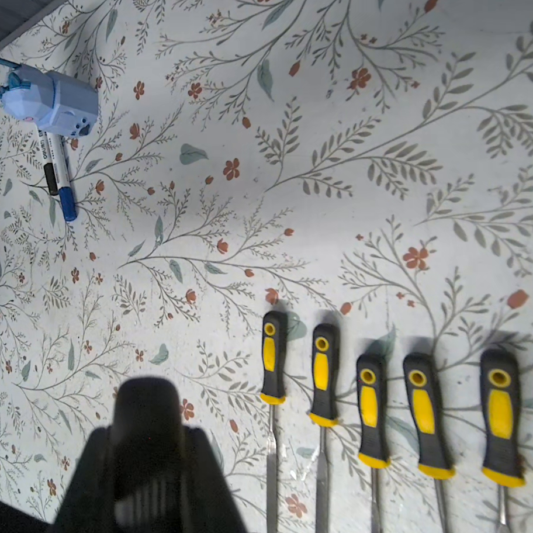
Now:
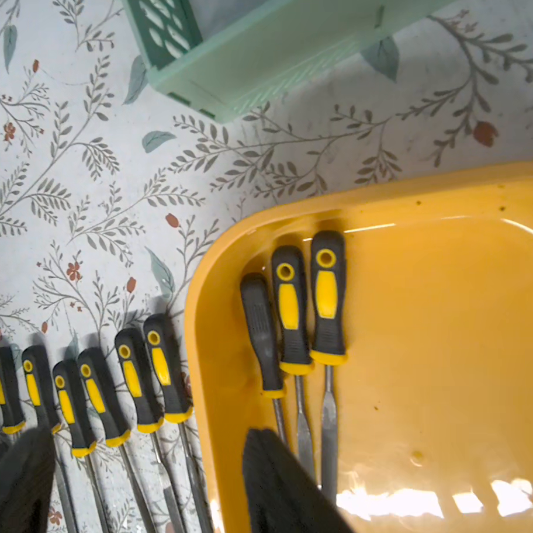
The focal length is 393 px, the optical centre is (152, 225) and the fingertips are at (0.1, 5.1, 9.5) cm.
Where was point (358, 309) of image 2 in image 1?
out of view
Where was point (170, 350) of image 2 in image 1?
out of view
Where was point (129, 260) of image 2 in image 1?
[525, 268]
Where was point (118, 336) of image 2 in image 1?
[490, 356]
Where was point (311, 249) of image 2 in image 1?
out of view
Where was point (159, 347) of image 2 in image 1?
out of view
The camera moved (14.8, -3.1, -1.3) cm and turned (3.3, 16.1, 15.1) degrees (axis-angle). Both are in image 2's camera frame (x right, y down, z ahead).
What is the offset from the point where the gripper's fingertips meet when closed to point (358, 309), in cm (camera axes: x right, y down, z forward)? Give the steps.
In image 1: out of view, so can't triangulate
Depth ≈ 19.9 cm
Right of the camera ≈ 10.5 cm
Down from the camera ≈ 4.0 cm
From the fingertips = (right, down, depth) - fingertips = (10.5, 4.0, 19.9) - (0.1, 5.1, 9.5) = (10.4, -1.1, 10.4) cm
Between the fingers? no
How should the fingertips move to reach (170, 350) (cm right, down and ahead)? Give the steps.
In image 1: out of view, so can't triangulate
Depth ≈ 24.2 cm
Right of the camera ≈ 1.2 cm
Down from the camera ≈ 7.2 cm
From the fingertips = (right, down, depth) - fingertips = (1.2, 7.2, 24.2) - (0.1, 5.1, 9.5) = (1.1, 2.1, 14.7) cm
Between the fingers? no
